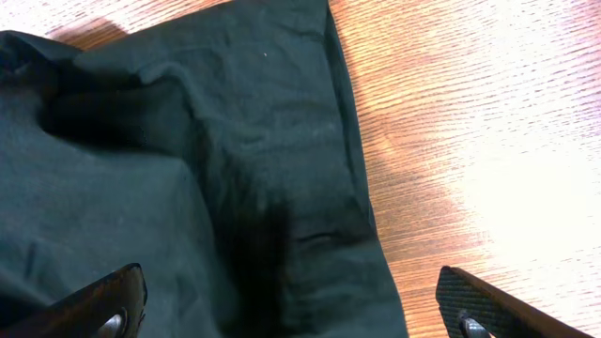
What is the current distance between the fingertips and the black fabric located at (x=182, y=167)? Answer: 13.3cm
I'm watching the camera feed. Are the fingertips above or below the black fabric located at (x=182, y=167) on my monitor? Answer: below
